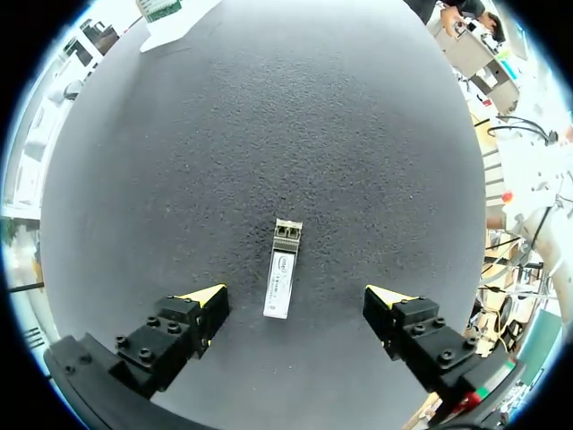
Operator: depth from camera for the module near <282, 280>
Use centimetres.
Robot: 9.5 centimeters from the camera.
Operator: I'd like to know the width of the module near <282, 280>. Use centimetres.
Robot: I'd say 1.3 centimeters.
